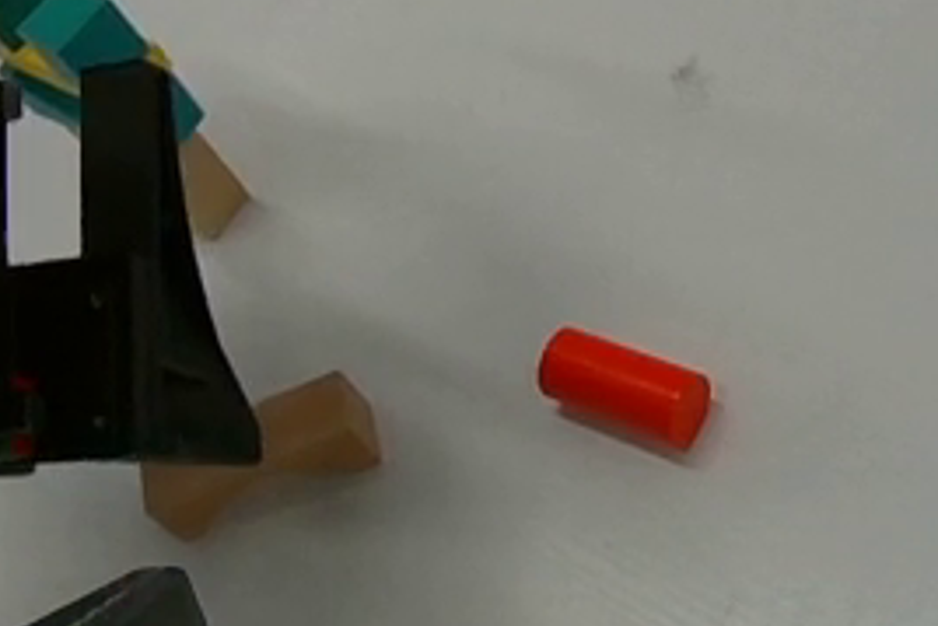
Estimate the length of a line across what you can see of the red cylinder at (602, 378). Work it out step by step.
Physical size ≈ 5.3 cm
Edge pixels: (545, 358), (706, 416)
Size in the image = √((706 − 545)² + (416 − 358)²) = 171 px
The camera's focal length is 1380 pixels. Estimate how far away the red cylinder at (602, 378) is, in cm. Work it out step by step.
Distance from the camera = focal length × physical size / size in the image = 1380 × 5.3 / 171 = 42.8 cm
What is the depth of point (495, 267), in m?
0.482
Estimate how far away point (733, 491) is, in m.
0.414
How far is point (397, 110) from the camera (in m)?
0.532
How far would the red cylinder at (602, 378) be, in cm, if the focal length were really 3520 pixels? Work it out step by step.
Distance from the camera = focal length × physical size / size in the image = 3520 × 5.3 / 171 = 109.1 cm
